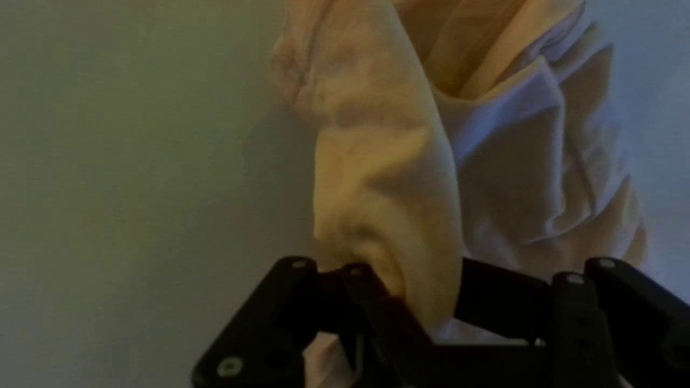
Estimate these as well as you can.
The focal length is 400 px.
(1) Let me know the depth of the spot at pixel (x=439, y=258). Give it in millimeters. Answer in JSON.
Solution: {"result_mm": 129}
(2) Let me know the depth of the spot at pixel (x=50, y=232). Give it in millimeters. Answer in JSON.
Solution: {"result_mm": 216}
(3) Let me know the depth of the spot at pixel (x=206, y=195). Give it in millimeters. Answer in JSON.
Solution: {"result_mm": 212}
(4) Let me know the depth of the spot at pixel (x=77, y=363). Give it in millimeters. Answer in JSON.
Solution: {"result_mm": 241}
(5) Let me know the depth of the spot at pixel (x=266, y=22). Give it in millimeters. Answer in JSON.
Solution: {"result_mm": 187}
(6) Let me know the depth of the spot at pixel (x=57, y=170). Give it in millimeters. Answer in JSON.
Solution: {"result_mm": 206}
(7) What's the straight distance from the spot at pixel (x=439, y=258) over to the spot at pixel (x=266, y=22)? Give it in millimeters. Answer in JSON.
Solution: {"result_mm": 136}
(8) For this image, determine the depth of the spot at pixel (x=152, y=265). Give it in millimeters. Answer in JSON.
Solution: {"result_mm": 224}
